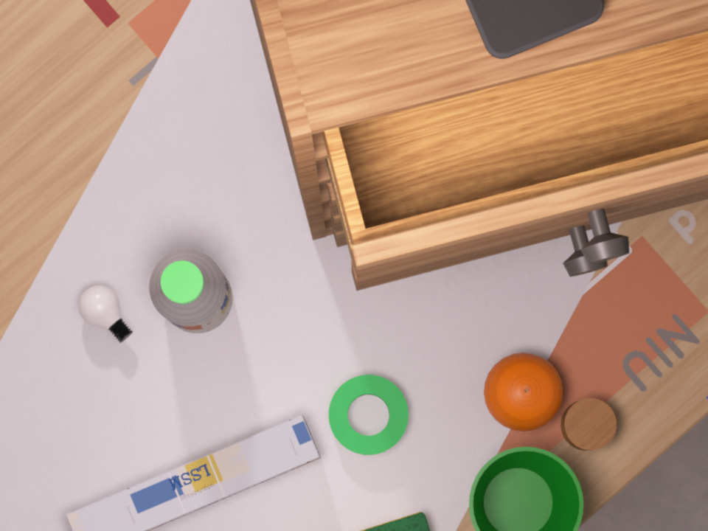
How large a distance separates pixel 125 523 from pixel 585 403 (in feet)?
1.179

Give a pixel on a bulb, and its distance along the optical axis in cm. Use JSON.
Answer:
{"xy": [103, 311], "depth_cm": 170.6}

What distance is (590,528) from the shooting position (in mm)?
2584

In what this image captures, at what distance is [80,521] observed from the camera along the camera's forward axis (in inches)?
65.88

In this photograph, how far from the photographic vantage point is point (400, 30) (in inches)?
47.52

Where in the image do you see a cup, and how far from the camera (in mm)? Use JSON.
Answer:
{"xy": [526, 493], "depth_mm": 1719}

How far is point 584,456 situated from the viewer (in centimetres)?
172.6

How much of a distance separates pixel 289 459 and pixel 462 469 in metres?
0.141

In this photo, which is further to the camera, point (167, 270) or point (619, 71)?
point (167, 270)

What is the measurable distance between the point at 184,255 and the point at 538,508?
343 mm

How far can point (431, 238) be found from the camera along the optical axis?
1.210 metres

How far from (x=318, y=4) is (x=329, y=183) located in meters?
0.236

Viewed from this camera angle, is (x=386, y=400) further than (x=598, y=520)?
No

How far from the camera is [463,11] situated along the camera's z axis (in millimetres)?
1208

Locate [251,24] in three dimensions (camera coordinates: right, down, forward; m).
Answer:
(-0.080, -0.190, 1.756)

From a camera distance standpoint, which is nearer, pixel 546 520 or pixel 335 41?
pixel 335 41

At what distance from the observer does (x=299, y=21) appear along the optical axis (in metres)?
1.208

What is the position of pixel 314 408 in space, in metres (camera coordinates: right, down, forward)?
(-0.031, 0.111, 1.729)

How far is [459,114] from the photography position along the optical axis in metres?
1.307
